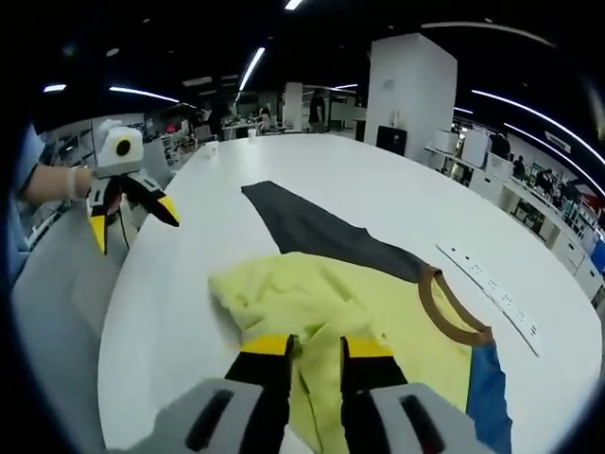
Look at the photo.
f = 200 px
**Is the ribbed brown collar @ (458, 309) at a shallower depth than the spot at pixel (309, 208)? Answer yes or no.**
yes

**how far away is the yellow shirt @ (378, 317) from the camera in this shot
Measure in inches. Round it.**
The depth is 8 in.

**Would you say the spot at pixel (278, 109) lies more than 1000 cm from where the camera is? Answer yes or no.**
no

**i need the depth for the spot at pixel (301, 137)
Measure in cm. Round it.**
The spot at pixel (301, 137) sits about 135 cm away.

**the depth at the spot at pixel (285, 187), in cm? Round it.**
Roughly 49 cm.

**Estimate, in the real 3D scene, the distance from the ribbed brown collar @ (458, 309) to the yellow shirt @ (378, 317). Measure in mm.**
Looks like 117 mm.

